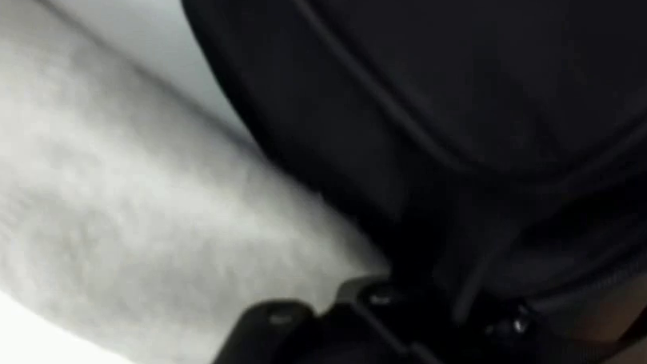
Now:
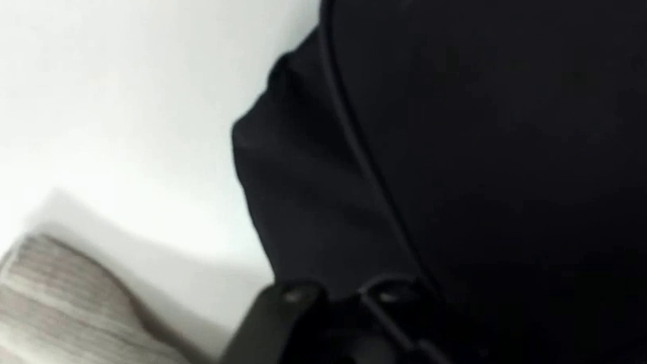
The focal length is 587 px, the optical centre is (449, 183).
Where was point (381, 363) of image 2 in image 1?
on the gripper
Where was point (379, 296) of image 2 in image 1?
on the gripper
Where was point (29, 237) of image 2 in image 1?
out of view
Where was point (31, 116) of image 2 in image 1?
out of view
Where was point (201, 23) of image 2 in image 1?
out of view
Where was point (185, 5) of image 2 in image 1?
out of view
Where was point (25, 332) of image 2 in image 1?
out of view
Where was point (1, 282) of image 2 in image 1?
out of view
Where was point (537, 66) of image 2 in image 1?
out of view
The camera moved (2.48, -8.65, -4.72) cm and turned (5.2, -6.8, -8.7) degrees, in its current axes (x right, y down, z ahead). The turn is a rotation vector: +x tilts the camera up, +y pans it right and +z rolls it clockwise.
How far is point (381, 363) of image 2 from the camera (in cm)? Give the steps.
Match in image 1: it moves with the camera, so can't triangulate
Depth by eye ~ 11.6 cm
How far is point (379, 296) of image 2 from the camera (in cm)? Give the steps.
Match in image 1: it moves with the camera, so can't triangulate
Depth by eye ~ 12.1 cm
